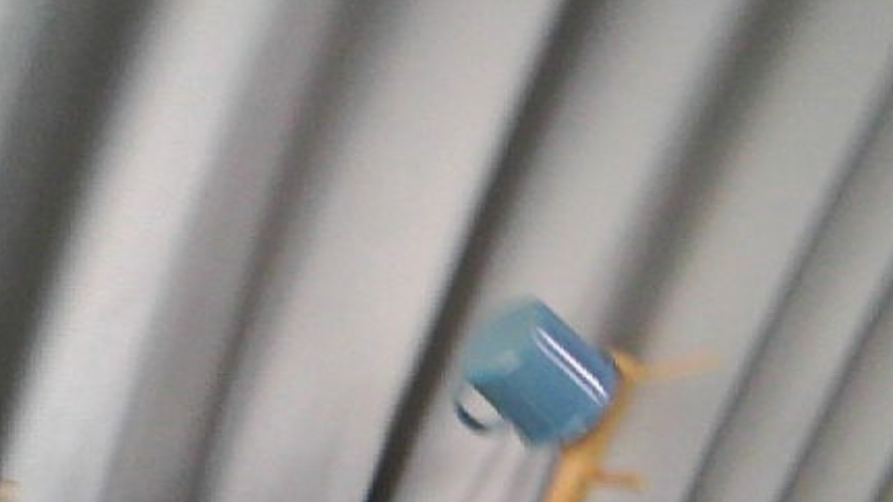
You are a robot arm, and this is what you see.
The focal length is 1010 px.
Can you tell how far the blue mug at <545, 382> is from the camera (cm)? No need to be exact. 60 centimeters
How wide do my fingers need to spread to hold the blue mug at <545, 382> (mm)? 73 millimeters
